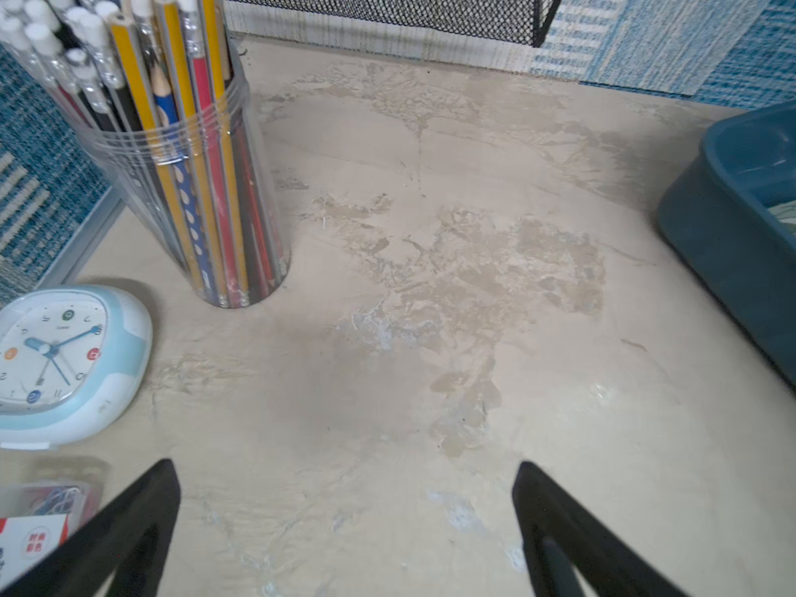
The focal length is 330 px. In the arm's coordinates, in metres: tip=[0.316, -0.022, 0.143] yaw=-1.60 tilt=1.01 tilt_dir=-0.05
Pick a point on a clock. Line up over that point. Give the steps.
Clock: pixel (52, 361)
Going straight down, the gripper lands at: (350, 493)
Gap right in the picture ≈ -0.178 m
Gap up in the picture ≈ 0.063 m
Picture right, in the arm's axes = (cos(yaw), sin(yaw)) = (cos(-1.60), sin(-1.60)) = (-0.029, -1.000)
Picture up, in the arm's axes = (-sin(yaw), cos(yaw)) = (1.000, -0.029)
Move = gap right * picture right + gap up * picture up = -0.178 * (-0.029, -1.000) + 0.063 * (1.000, -0.029) = (0.068, 0.176) m
Target = tip + move = (0.316, -0.022) + (0.068, 0.176) = (0.384, 0.154) m
Length of the move = sqrt(0.068^2 + 0.176^2) = 0.189 m
Already lined up (within 0.02 m)? 0.189 >= 0.02, so no
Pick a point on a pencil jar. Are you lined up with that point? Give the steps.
Pencil jar: pixel (203, 205)
Going straight down, the gripper lands at: (350, 493)
Gap right in the picture ≈ -0.073 m
Gap up in the picture ≈ 0.111 m
Picture right, in the arm's axes = (cos(yaw), sin(yaw)) = (cos(-1.60), sin(-1.60)) = (-0.029, -1.000)
Picture up, in the arm's axes = (-sin(yaw), cos(yaw)) = (1.000, -0.029)
Move = gap right * picture right + gap up * picture up = -0.073 * (-0.029, -1.000) + 0.111 * (1.000, -0.029) = (0.113, 0.070) m
Target = tip + move = (0.316, -0.022) + (0.113, 0.070) = (0.429, 0.048) m
Length of the move = sqrt(0.113^2 + 0.070^2) = 0.133 m
Lined up (within 0.02 m)? 0.133 >= 0.02, so no
